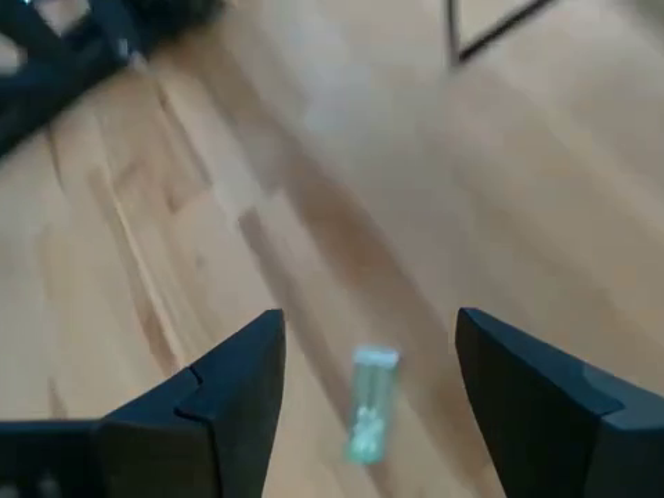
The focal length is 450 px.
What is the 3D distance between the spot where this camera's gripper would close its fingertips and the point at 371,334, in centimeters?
18.8

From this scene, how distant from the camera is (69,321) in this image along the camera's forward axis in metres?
0.366

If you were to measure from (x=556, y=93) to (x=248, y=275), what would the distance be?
251 millimetres

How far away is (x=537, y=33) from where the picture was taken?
32.2 cm

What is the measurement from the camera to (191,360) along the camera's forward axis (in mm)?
324

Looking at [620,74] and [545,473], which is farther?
[620,74]

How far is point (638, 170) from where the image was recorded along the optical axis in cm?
27.5

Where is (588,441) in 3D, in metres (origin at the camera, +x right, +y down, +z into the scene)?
(0.035, 0.026, 0.060)

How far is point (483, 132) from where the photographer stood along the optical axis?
12.27 inches

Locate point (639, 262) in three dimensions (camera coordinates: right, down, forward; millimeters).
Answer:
(181, 8, 260)

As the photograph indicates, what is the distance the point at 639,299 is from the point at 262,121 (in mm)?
294

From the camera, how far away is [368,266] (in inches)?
12.07

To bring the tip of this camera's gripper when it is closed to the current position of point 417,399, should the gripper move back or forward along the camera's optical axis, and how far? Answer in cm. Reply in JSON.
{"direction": "forward", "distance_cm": 16.4}

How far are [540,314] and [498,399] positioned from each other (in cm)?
20.6

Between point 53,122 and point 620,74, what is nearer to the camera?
point 620,74

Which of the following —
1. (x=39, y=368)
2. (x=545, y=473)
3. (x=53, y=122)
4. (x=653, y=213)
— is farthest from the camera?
(x=53, y=122)

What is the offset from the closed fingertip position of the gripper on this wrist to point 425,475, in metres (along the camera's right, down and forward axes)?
(0.043, 0.113, 0.150)

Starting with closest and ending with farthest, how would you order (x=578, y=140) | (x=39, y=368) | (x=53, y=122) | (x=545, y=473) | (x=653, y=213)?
(x=545, y=473), (x=653, y=213), (x=578, y=140), (x=39, y=368), (x=53, y=122)

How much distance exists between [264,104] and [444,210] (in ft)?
0.584

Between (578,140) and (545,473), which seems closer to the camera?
(545,473)

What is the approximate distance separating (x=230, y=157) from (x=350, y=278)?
149mm

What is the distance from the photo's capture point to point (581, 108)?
297mm

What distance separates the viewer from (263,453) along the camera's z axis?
84 mm

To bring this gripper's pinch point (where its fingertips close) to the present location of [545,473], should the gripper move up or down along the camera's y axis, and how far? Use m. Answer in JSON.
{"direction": "down", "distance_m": 0.017}

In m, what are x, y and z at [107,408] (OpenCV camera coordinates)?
(-0.167, 0.119, 0.332)

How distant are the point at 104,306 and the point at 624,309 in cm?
36.8

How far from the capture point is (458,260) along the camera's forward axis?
291 millimetres
